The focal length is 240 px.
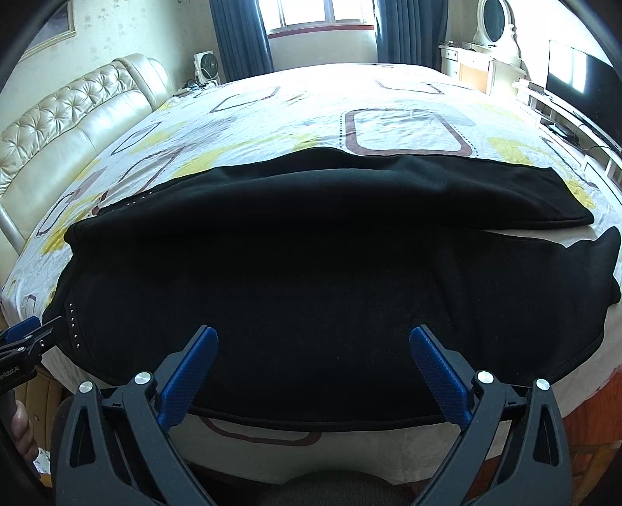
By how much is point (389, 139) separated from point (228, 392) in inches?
13.80

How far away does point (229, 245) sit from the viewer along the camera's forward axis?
0.618 ft

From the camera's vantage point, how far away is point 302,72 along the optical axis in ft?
3.080

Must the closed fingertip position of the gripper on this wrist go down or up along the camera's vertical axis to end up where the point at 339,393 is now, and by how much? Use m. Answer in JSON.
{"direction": "down", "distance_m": 0.037}

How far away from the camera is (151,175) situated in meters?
0.361

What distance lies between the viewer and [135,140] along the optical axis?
0.656 metres

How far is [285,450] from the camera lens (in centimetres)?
10.2

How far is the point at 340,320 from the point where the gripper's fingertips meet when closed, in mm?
19

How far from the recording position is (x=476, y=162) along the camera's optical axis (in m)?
0.242

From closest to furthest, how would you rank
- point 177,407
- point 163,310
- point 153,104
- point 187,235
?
point 177,407 → point 163,310 → point 187,235 → point 153,104

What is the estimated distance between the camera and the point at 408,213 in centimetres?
17.4

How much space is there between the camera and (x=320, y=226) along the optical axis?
0.608 ft

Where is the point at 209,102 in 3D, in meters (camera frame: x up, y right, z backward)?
(0.652, -0.438, -0.764)

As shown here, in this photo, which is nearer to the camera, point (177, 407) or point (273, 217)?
point (177, 407)

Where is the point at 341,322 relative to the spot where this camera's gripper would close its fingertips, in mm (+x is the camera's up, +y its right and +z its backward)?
(-2, 16, -11)

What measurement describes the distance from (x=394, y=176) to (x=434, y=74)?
1.248m

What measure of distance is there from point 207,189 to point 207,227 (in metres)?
0.036

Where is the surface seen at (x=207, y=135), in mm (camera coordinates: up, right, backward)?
(270, -234, -434)

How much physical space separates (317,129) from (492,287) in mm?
343

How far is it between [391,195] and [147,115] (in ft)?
5.313

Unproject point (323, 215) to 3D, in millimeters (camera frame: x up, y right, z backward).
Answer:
(33, 7, -181)

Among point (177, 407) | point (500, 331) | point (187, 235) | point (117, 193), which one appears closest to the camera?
point (177, 407)

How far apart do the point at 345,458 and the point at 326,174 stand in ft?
0.643

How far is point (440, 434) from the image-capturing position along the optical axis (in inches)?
3.58

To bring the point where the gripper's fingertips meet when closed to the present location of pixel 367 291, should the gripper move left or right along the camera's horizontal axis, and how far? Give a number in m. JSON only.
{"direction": "right", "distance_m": 0.033}

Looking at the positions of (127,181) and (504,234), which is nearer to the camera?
(504,234)

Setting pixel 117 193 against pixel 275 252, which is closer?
pixel 275 252
